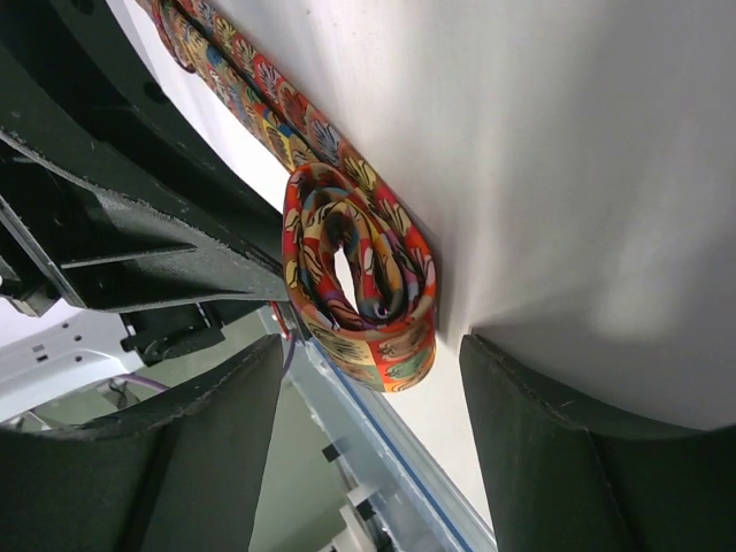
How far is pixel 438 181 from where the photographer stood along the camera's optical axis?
125 mm

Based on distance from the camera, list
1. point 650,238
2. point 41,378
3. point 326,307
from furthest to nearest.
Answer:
1. point 41,378
2. point 326,307
3. point 650,238

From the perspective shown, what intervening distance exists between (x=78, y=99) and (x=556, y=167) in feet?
0.46

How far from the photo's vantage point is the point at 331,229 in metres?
0.14

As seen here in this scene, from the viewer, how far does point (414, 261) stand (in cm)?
14.4

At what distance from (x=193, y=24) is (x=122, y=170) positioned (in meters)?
0.12

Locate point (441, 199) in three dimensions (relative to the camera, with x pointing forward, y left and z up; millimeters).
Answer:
(129, -19, 29)

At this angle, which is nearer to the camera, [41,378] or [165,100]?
[165,100]

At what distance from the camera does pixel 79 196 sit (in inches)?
6.01

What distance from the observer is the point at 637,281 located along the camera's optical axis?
3.38 inches

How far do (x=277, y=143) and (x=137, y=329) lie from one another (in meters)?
0.30

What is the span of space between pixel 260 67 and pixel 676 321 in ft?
0.56

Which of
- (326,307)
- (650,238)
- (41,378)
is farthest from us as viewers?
(41,378)

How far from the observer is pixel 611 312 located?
3.73 inches

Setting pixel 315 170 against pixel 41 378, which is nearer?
pixel 315 170

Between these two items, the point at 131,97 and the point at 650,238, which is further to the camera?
the point at 131,97

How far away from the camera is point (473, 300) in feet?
0.46

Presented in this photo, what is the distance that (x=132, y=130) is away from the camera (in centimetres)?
14.5

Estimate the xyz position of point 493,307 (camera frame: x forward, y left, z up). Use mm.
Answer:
(132, -35, -3)

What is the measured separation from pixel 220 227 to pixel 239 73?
0.09 m

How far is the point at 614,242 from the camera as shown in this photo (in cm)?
8.7

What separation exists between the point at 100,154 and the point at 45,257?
48 mm

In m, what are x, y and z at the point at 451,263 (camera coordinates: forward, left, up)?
(0.141, -0.024, 0.011)
